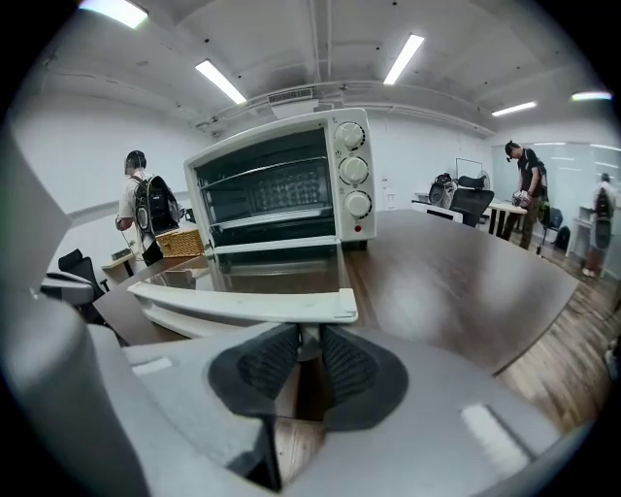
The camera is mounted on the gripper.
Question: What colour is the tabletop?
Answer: Dark brown

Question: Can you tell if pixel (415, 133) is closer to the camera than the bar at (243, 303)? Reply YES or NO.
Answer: NO

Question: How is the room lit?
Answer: Bright white strip lights on the ceiling light the room.

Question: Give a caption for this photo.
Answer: A gripper faces an open countertop oven on a table in a busy office.

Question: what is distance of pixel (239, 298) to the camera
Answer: approximately 11.2 cm

